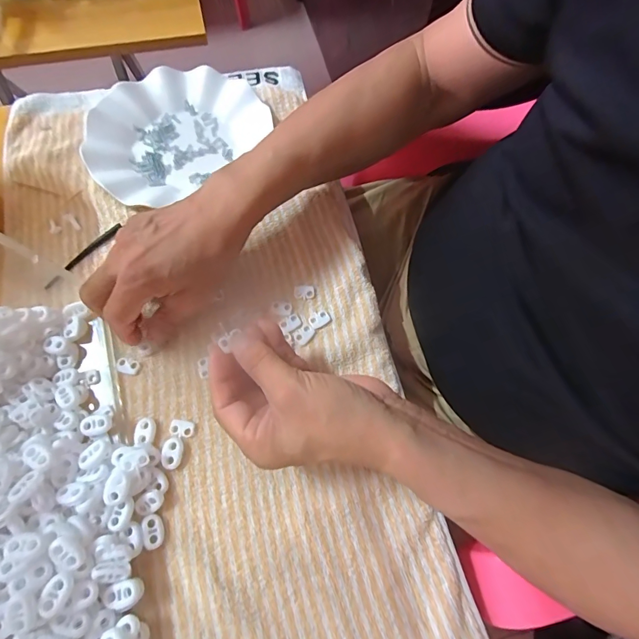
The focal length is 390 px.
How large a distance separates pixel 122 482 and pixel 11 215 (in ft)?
0.919

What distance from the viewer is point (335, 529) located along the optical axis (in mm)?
287

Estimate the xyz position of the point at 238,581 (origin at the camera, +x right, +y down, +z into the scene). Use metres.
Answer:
(-0.056, 0.182, 0.273)

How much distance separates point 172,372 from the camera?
326 mm

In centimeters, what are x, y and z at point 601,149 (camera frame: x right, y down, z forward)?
(15.3, -9.2, 21.3)

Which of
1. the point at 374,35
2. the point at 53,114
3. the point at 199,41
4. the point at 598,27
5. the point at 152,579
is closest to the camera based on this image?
the point at 598,27

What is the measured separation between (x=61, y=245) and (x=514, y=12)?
16.05 inches

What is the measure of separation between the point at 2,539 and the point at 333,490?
0.213 metres

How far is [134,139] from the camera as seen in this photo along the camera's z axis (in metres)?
0.411

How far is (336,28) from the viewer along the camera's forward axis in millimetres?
1163

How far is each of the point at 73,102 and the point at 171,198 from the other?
0.185 m

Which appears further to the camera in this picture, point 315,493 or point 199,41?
point 199,41

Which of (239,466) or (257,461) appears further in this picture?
(239,466)

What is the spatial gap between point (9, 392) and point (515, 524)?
0.360m

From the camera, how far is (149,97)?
1.390 feet

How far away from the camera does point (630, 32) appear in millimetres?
196

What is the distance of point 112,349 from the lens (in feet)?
1.087

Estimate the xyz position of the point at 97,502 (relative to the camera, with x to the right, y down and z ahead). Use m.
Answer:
(-0.152, 0.125, 0.269)

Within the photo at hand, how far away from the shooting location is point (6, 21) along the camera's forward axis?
496 mm

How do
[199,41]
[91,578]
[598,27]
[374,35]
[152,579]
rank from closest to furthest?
1. [598,27]
2. [91,578]
3. [152,579]
4. [199,41]
5. [374,35]

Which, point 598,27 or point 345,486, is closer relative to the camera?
point 598,27

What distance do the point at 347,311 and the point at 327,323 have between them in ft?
0.073

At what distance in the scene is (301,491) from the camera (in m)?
0.296
